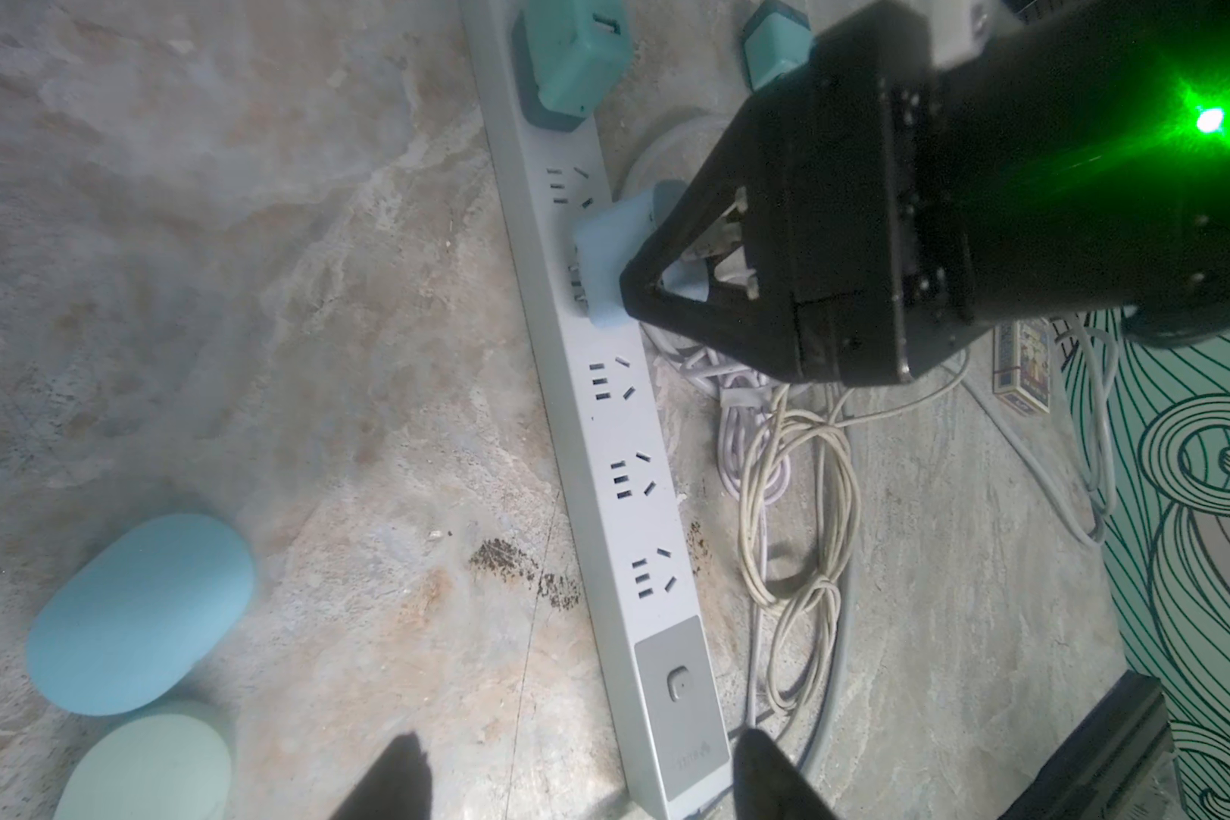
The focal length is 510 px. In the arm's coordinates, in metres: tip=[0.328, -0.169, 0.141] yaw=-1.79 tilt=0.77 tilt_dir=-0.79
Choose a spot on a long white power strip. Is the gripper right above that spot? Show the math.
Long white power strip: pixel (630, 543)
Going straight down, the gripper lands at: (429, 639)
Gap right in the image: about 0.080 m
Gap up in the image: about 0.037 m
Image right, in the arm's axes = (cos(yaw), sin(yaw)) = (cos(-1.79), sin(-1.79)) = (-0.217, -0.976)
Image up, in the arm's axes = (-sin(yaw), cos(yaw)) = (0.976, -0.217)
Move = gap right * image right + gap up * image up = 0.080 * (-0.217, -0.976) + 0.037 * (0.976, -0.217) = (0.019, -0.086) m
Target = tip + move = (0.328, -0.169) + (0.019, -0.086) = (0.347, -0.255) m
Distance to move = sqrt(0.019^2 + (-0.086)^2) = 0.088 m
Lined up (within 0.02 m)? 0.088 >= 0.02, so no
